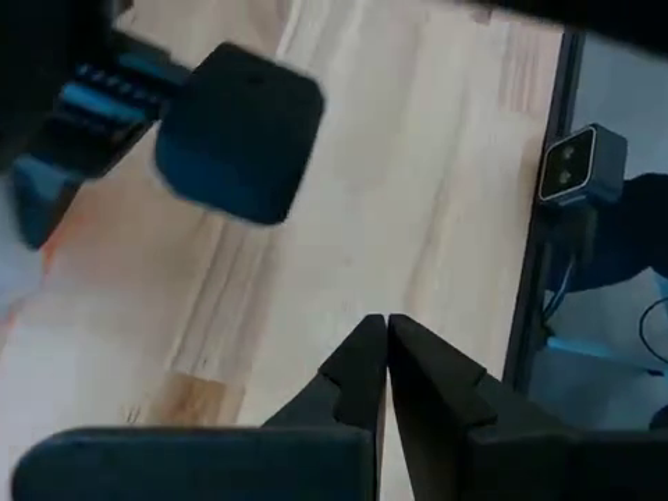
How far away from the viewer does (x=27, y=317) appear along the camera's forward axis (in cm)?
25.2

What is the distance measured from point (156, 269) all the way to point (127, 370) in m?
0.060

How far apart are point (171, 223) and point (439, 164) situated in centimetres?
19.1

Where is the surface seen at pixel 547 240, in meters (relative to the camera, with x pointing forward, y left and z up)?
(0.326, -0.157, 0.008)

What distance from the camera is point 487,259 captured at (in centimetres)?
32.7

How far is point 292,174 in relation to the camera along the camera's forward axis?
144mm

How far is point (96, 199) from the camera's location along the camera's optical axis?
0.272m

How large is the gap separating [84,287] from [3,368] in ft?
0.187

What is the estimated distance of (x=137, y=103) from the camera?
149mm

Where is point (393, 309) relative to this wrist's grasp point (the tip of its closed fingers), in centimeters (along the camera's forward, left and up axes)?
(19.4, -2.7, -2.0)

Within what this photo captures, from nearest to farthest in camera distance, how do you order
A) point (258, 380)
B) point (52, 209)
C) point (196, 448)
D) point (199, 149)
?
point (196, 448) < point (199, 149) < point (52, 209) < point (258, 380)

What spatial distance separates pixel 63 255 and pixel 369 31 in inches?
10.28

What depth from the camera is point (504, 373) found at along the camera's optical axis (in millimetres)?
311

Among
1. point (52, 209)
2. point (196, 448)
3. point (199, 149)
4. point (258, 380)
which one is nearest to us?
point (196, 448)

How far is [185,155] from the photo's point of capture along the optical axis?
0.454 ft

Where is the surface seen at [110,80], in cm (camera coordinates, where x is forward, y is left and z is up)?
(14.3, 7.0, 5.4)

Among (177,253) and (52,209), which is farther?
(177,253)

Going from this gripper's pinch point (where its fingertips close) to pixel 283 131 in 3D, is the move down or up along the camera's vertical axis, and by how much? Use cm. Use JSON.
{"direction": "up", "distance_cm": 5.8}

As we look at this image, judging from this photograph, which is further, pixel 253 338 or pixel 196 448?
pixel 253 338

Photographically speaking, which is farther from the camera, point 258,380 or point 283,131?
point 258,380

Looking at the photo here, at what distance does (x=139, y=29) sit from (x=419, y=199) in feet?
0.718

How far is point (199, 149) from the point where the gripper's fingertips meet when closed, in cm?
7.9

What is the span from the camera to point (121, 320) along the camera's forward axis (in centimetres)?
26.3

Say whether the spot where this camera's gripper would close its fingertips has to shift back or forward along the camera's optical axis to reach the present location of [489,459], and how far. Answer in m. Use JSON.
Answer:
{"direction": "back", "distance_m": 0.059}

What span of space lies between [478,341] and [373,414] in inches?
10.74

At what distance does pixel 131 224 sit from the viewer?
0.900 ft

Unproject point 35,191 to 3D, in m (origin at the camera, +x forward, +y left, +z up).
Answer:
(0.186, 0.122, 0.024)
